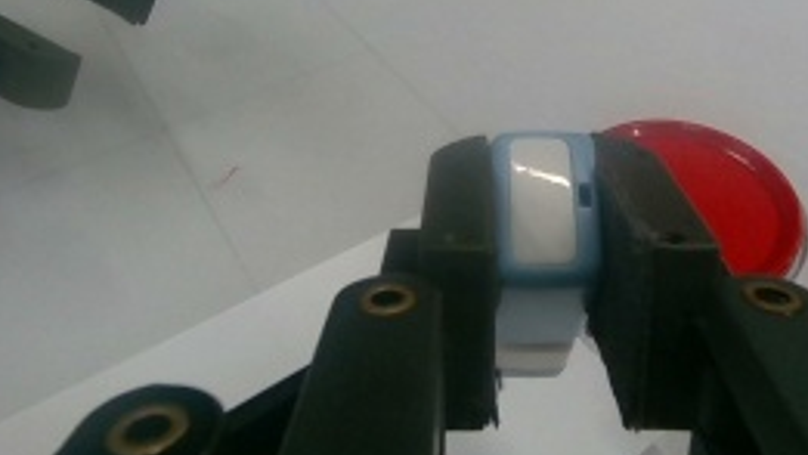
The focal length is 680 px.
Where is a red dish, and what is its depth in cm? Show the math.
Position in the image: (738, 187)
Edges: (665, 121), (798, 268)
Size in pixels = sqrt((798 - 665)**2 + (268 - 121)**2) = 198 px
Real size ~ 6.7 cm
Distance from the camera = focal length * real size / size in pixels = 680 * 6.7 / 198 = 23.0 cm
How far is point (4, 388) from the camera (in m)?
0.187
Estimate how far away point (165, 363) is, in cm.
19.1
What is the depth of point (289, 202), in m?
0.236
